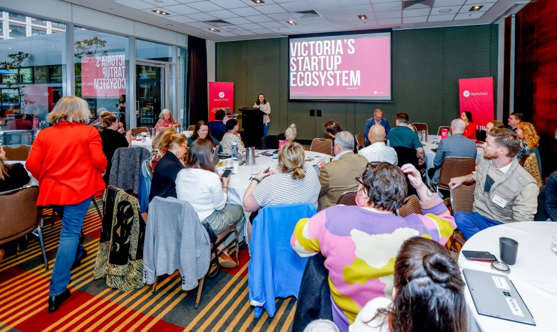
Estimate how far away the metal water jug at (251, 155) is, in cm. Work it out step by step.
Endpoints: (250, 146), (250, 165)
Real span ≈ 22.8 cm
Span in the image = 165 − 146 = 19 px
Focal length ≈ 350 px
Distance from the camera = focal length × real span ÷ span in the image = 350 × 22.8 ÷ 19 = 420.0 cm
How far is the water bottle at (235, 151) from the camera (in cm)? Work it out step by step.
Endpoints: (234, 141), (234, 160)
Real span ≈ 25.3 cm
Span in the image = 160 − 141 = 19 px
Distance from the camera = focal length × real span ÷ span in the image = 350 × 25.3 ÷ 19 = 466.1 cm
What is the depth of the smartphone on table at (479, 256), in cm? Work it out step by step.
Endpoints: (462, 254), (496, 257)
Real span ≈ 16.2 cm
Span in the image = √((496 − 462)² + (257 − 254)²) = 34 px
Distance from the camera = focal length × real span ÷ span in the image = 350 × 16.2 ÷ 34 = 166.8 cm
